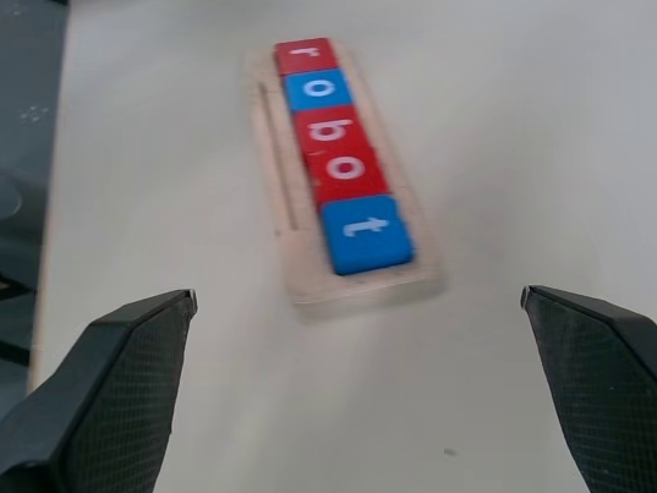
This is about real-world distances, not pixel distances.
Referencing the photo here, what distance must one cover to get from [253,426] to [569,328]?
0.112 m

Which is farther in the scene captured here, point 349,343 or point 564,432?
point 349,343

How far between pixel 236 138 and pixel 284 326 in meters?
0.110

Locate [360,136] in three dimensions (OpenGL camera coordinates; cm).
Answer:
(1.5, 5.3, -23.3)

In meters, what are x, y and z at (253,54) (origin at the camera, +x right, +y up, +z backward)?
(-0.045, 0.116, -0.295)

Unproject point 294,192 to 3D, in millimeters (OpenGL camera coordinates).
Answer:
(-16, 25, -223)

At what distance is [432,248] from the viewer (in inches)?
7.76

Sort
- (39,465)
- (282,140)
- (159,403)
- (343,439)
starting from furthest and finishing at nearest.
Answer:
(282,140) → (343,439) → (159,403) → (39,465)

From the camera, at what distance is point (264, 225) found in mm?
215

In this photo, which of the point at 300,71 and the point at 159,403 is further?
the point at 300,71

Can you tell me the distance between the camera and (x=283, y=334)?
0.183 metres

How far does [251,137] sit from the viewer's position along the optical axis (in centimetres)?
24.9

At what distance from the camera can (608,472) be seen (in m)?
0.071

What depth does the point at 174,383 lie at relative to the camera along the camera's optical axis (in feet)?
0.297

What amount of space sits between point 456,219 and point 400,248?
3.1 centimetres

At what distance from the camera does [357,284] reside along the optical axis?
0.192m

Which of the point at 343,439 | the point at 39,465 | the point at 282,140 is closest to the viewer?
the point at 39,465

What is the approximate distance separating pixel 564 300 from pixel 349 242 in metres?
0.115

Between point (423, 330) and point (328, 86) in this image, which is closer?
point (423, 330)

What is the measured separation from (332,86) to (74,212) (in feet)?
0.470

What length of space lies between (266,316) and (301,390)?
34 mm

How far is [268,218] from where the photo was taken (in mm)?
217

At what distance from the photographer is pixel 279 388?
6.72 inches
